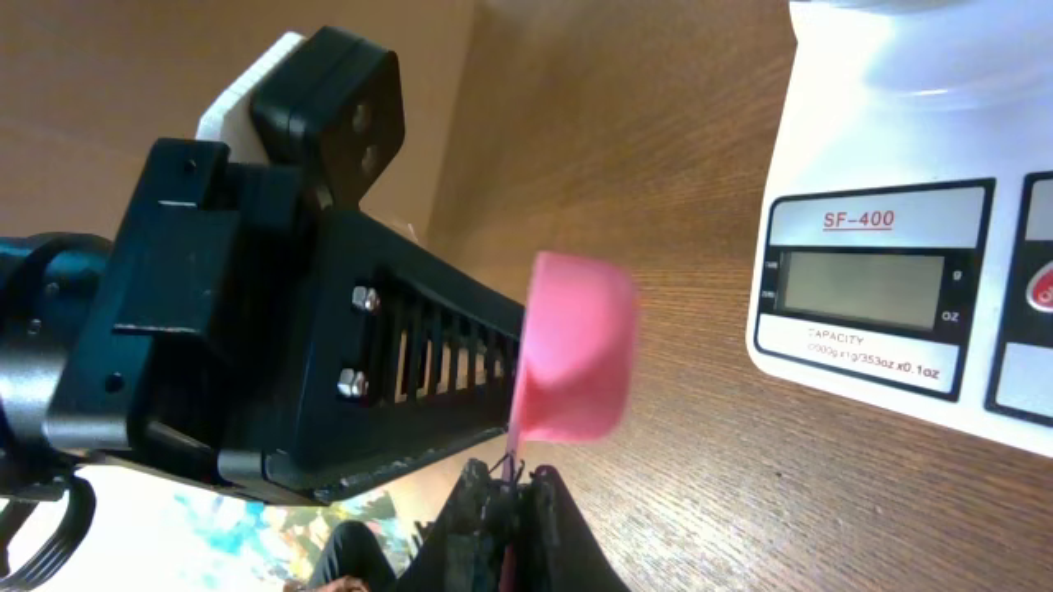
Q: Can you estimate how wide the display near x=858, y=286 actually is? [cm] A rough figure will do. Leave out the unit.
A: 2
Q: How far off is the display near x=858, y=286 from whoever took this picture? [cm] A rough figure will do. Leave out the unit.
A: 16
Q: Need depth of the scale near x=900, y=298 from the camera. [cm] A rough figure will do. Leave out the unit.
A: 15
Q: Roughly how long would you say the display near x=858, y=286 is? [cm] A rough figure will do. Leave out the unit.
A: 5
